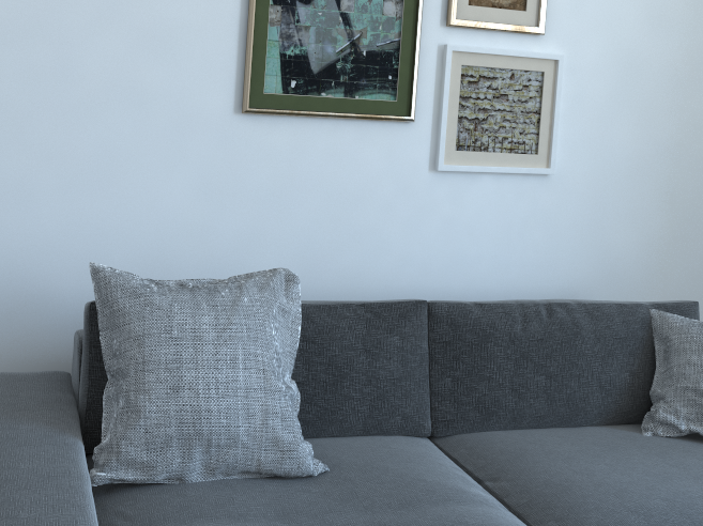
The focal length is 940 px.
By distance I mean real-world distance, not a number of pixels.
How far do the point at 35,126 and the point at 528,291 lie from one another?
5.52 ft

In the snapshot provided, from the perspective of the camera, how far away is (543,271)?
10.7 feet

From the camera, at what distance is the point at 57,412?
2308mm

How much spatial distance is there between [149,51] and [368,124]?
0.72m

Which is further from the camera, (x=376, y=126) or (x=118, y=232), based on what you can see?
(x=376, y=126)

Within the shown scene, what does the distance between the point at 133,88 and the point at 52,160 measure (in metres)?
0.31

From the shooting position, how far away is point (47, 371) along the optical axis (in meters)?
2.60

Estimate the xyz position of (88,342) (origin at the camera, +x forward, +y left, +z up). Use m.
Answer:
(2.41, 0.66, -0.20)

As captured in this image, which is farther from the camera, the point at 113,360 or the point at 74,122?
the point at 74,122

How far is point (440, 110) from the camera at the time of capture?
3000 mm

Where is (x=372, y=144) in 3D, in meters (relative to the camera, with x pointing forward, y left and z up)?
(2.95, -0.07, 0.37)

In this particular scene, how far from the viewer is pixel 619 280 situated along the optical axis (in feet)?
11.0

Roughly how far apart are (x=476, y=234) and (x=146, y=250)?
1.08 meters

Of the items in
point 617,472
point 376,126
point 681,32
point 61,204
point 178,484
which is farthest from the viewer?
point 681,32

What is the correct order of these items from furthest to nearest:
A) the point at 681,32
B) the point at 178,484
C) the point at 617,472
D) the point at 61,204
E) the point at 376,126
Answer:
the point at 681,32, the point at 376,126, the point at 61,204, the point at 617,472, the point at 178,484

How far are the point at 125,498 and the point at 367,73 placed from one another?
1446mm

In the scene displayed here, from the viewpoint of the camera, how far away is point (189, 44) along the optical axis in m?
2.70

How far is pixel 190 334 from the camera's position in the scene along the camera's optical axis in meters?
2.23

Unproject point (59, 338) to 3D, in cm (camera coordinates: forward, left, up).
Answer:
(275, 84, -21)

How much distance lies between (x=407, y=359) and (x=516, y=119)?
0.94m

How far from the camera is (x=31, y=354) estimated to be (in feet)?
8.96

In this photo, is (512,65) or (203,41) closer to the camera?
(203,41)

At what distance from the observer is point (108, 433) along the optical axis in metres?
2.19
